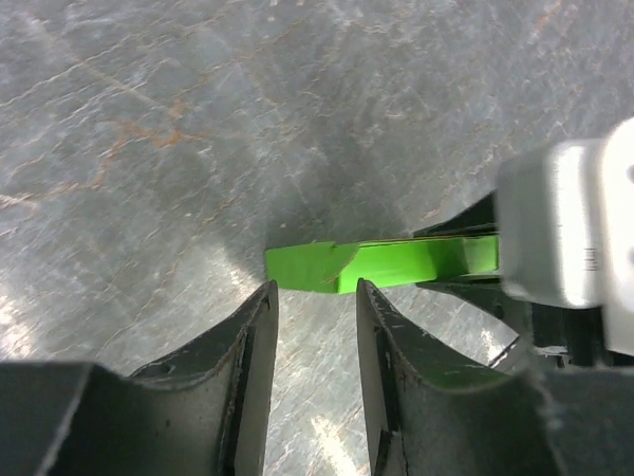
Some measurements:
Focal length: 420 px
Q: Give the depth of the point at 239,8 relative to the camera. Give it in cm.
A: 25.7 cm.
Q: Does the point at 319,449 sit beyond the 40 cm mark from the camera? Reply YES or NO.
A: NO.
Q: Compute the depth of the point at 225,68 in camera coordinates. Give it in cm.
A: 25.4 cm.
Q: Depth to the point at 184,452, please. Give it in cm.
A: 5.9 cm.
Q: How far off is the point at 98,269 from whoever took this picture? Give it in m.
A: 0.225 m.
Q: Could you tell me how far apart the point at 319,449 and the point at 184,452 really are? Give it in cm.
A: 27.2 cm.
